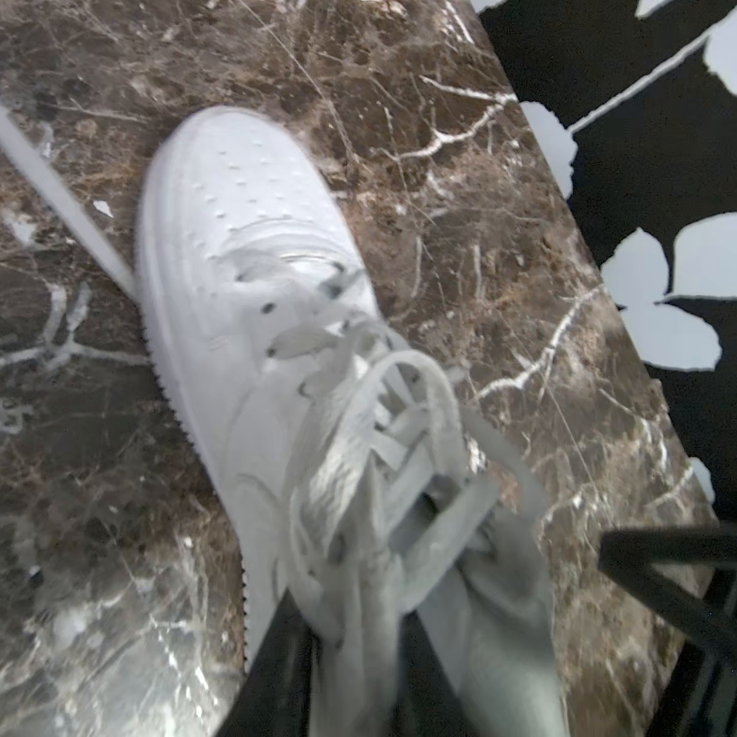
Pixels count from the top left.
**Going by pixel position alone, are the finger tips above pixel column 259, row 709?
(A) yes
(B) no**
(A) yes

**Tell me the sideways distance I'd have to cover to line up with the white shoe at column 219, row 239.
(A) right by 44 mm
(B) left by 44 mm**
(B) left by 44 mm

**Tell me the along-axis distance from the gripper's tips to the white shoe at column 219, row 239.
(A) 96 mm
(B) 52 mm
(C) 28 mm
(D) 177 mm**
(A) 96 mm

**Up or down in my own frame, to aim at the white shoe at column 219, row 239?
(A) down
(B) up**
(B) up

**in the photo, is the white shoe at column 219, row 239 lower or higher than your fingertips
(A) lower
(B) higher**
(B) higher

